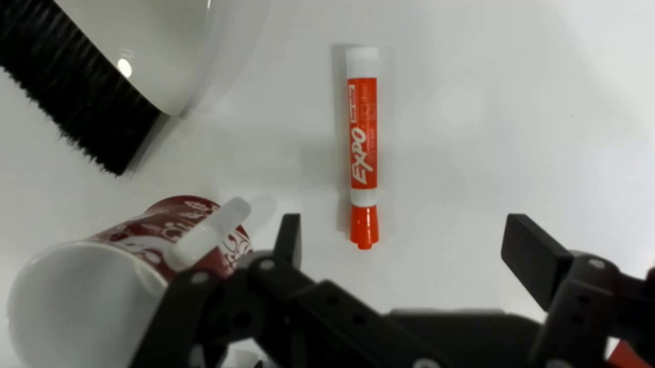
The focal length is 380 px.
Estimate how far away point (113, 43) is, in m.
0.219
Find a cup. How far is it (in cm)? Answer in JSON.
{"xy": [89, 285], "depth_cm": 21.3}
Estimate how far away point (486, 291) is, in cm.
24.1
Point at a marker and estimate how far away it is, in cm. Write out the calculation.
Position in the image: (362, 56)
Edge pixels: (362, 47), (362, 249)
Size in the image = 249 - 47 = 202 px
Real size: about 12.0 cm
Distance from the camera = focal length * real size / size in the image = 380 * 12.0 / 202 = 22.6 cm
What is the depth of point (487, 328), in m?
0.090
